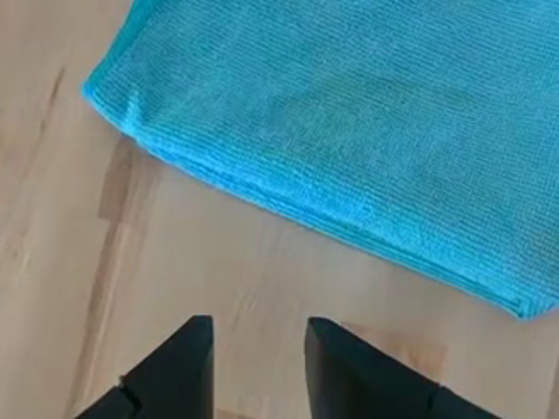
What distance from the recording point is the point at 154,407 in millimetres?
66

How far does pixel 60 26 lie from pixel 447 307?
205 mm

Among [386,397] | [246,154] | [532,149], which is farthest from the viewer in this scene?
[532,149]

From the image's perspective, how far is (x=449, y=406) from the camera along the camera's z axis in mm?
70

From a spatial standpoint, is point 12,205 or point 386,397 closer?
point 386,397

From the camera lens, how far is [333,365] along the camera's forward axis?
0.087 meters

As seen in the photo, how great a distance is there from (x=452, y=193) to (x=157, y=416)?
17.9 centimetres

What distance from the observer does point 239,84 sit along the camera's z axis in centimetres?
22.3

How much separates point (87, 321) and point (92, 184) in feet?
0.191

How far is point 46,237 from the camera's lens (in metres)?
0.227

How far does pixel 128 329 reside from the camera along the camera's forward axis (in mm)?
223

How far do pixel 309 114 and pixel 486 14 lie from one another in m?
0.085

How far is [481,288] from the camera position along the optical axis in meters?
0.219

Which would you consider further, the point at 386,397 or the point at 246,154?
the point at 246,154

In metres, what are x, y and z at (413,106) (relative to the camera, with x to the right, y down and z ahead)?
(0.052, -0.041, 0.231)

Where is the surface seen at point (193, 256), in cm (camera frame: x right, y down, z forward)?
(-3.7, 2.0, 22.9)

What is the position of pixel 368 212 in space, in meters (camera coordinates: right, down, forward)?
(0.032, 0.001, 0.212)

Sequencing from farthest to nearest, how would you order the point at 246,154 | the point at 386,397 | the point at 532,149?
the point at 532,149
the point at 246,154
the point at 386,397

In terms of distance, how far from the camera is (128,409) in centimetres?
6.5

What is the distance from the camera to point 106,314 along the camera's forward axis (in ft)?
0.732

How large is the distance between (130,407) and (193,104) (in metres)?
0.165

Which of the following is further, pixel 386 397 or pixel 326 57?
pixel 326 57

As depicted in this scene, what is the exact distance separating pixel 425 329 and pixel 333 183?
0.237 feet
